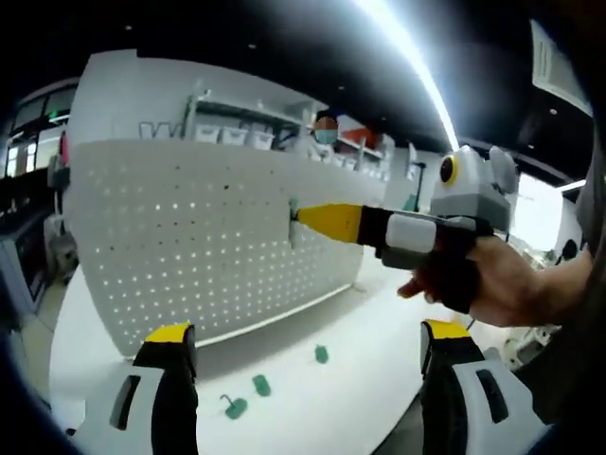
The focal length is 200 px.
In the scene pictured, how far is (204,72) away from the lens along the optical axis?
185.5 cm

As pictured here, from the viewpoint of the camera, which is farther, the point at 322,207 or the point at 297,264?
the point at 297,264

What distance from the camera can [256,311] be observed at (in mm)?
402

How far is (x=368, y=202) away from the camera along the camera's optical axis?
1.911ft

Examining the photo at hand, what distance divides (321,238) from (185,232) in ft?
1.00

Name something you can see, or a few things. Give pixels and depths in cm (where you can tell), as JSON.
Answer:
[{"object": "white counter", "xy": [360, 332], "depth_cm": 44.5}, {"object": "white pegboard", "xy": [207, 237], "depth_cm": 28.3}, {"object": "small green hook", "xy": [293, 210]}]

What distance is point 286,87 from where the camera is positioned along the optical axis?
2.75 meters

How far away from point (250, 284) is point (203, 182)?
0.21m

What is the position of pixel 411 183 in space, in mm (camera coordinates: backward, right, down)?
(-4649, 2761, -1266)

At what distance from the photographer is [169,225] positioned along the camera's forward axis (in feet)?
0.77

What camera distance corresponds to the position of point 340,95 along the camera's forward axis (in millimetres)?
2961

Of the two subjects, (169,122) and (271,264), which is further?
(169,122)

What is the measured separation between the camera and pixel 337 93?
291.3cm

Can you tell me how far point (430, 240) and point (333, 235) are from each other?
0.06 metres

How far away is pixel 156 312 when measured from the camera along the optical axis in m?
0.24

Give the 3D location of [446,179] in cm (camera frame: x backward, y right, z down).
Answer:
(-13.7, 12.0, -4.5)

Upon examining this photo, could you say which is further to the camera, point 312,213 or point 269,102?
point 269,102

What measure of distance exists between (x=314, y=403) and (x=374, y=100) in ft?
13.18
